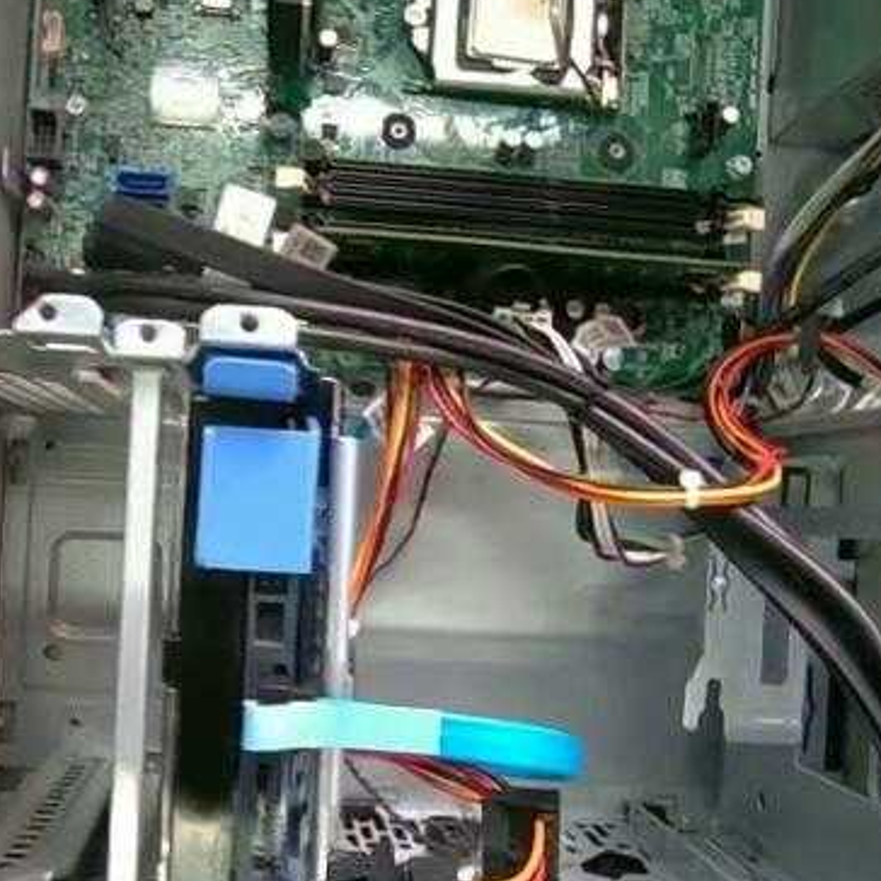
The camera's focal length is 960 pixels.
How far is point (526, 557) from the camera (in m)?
0.339
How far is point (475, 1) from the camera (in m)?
0.312
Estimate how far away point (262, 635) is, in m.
0.181
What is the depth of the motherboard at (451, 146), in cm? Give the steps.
Actual size ≈ 24.2 cm
Opposite edges: (31, 135), (754, 155)
Size in the image = √((754 − 31)² + (155 − 135)²) = 723 px
Depth = focal length × actual size / size in the image = 960 × 24.2 / 723 = 32.1 cm
